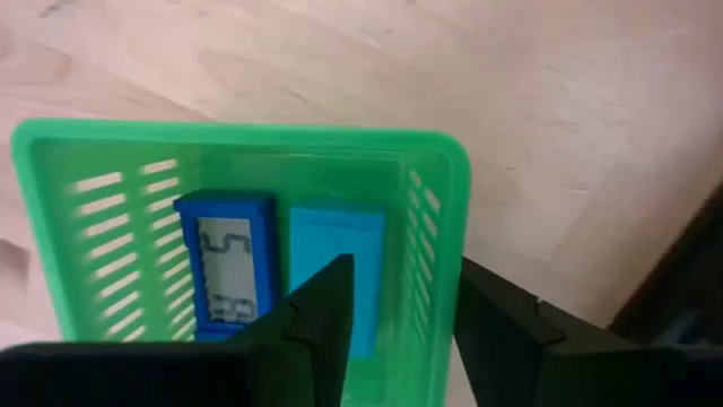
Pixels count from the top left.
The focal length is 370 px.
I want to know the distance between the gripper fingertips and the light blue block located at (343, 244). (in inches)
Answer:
1.0 inches.
